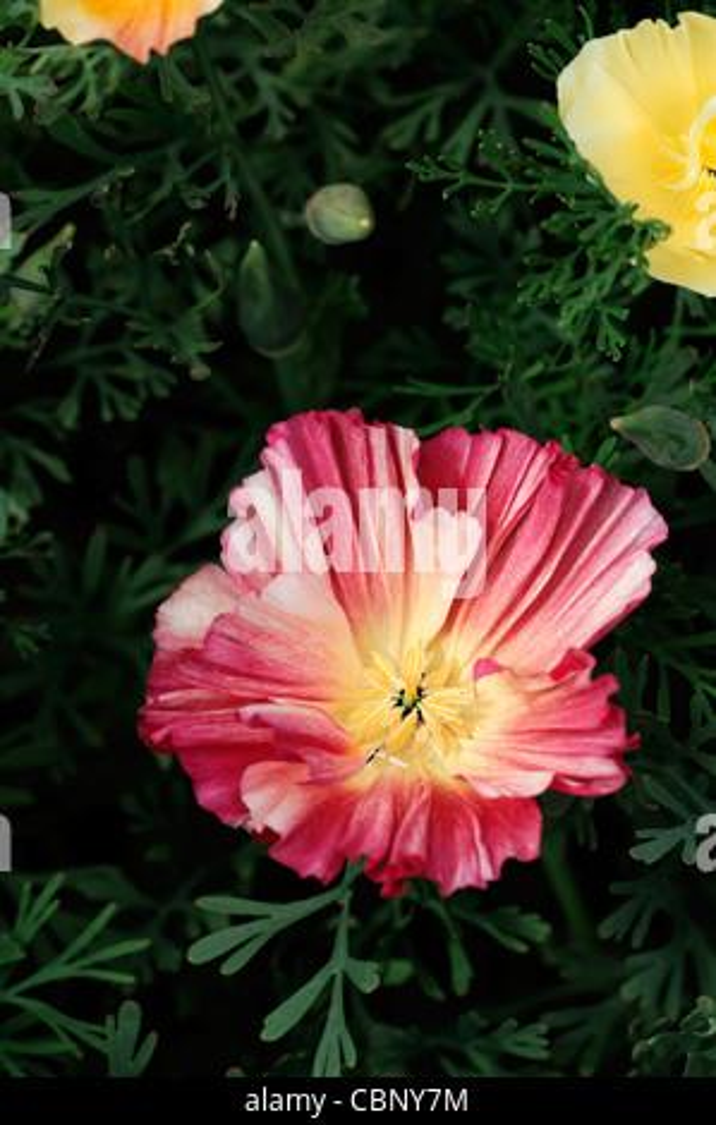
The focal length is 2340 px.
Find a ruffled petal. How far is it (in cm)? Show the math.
Location: (389, 826)
Edge pixels: (250, 810), (537, 846)
Span in the image = √((537 − 250)² + (846 − 810)²) = 289 px
Real span ≈ 3.5 cm
Depth = focal length × real span / span in the image = 2340 × 3.5 / 289 = 28.3 cm
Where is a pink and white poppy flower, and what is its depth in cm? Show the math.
Location: (403, 647)
Edge pixels: (197, 795), (633, 489)
Span in the image = √((633 − 197)² + (795 − 489)²) = 533 px
Real span ≈ 6.7 cm
Depth = focal length × real span / span in the image = 2340 × 6.7 / 533 = 29.4 cm
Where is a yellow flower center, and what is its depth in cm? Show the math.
Location: (410, 712)
Edge pixels: (341, 716), (472, 704)
Span in the image = √((472 − 341)² + (716 − 704)²) = 132 px
Real span ≈ 1.7 cm
Depth = focal length × real span / span in the image = 2340 × 1.7 / 132 = 30.1 cm
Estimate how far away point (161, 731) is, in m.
0.29
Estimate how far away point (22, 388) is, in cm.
38.4
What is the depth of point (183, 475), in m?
0.37
